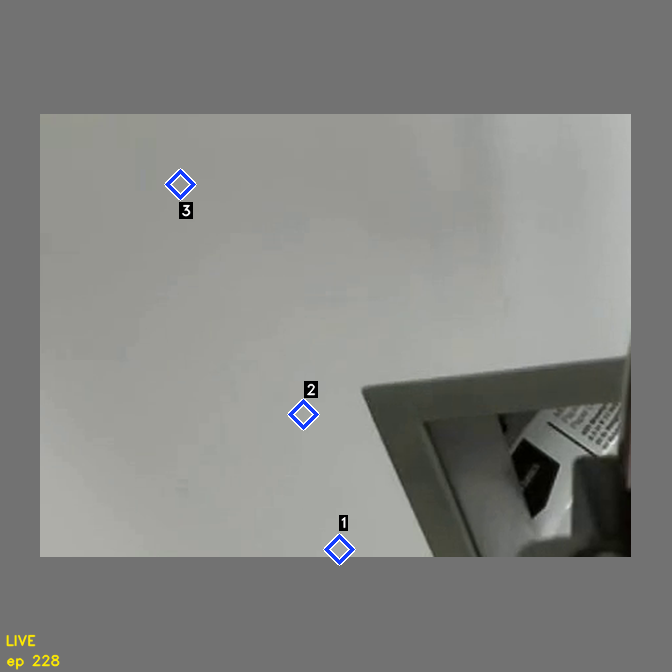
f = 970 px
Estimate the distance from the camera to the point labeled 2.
36.6 cm

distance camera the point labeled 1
41.1 cm

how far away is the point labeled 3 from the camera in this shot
31.7 cm

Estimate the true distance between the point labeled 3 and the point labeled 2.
9.7 cm

